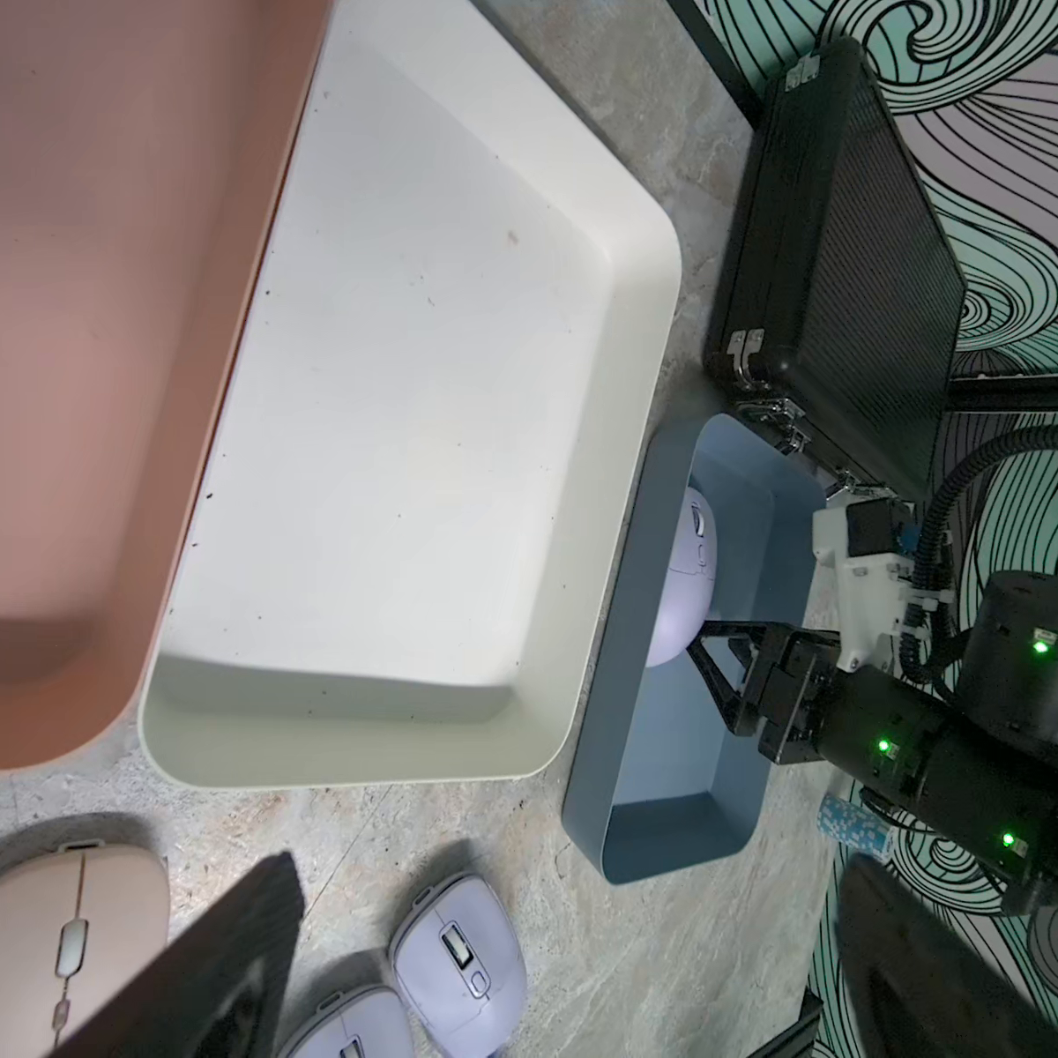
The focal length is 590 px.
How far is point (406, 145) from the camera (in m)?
0.24
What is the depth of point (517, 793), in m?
0.34
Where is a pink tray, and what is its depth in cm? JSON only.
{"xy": [9, 174], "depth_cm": 16.7}
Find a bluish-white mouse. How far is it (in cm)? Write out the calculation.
Pixel: (456, 953)
Edges: (403, 998), (518, 945)
Span in pixels = sqrt((518 - 403)**2 + (998 - 945)**2) = 127 px
Physical span ~ 5.9 cm
Distance = focal length * physical span / span in pixels = 590 * 5.9 / 127 = 27.4 cm
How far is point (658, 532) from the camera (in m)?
0.35
